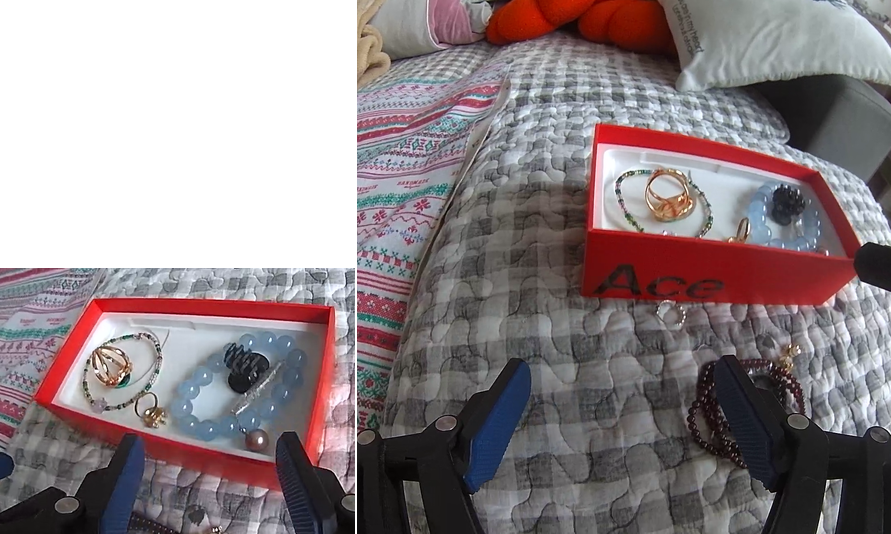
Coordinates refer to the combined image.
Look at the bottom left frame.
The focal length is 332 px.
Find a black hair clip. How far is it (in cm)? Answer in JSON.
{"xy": [243, 366], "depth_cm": 17.5}
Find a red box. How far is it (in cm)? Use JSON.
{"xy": [60, 381], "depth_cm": 22.2}
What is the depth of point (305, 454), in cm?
10.0
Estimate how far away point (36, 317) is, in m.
0.46
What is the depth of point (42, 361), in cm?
37.5
